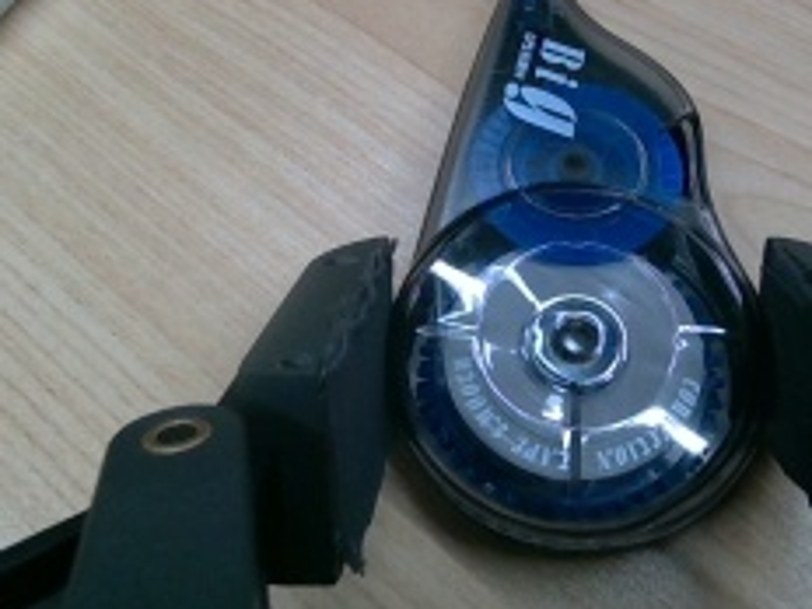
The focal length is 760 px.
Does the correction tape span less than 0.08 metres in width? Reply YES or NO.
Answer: YES.
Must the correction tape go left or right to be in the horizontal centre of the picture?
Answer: Left.
